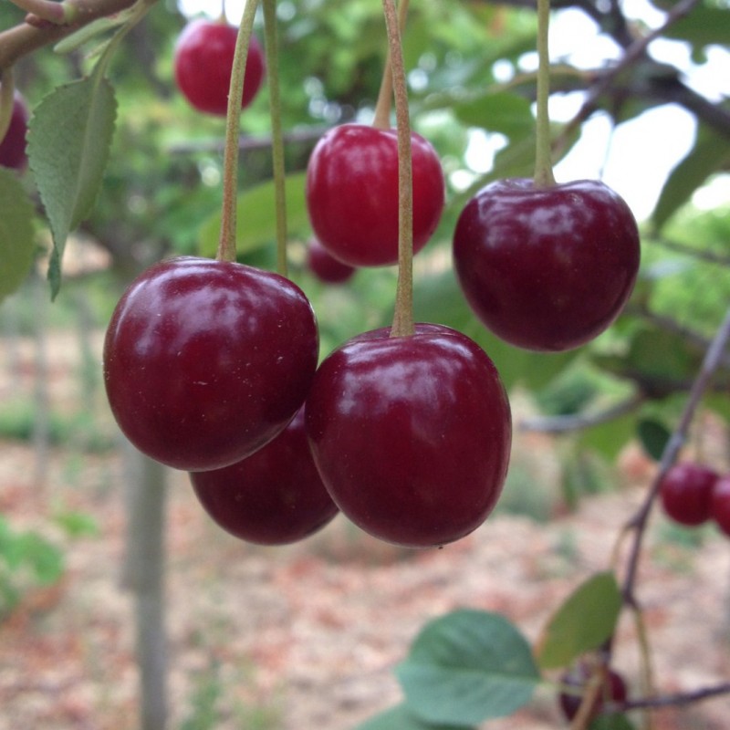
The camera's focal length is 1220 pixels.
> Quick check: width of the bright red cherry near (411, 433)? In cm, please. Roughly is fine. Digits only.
2
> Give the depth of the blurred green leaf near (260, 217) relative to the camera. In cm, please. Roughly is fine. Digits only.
23
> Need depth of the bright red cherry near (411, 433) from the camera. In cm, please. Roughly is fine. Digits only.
13
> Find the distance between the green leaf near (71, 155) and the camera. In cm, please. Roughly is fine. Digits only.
14
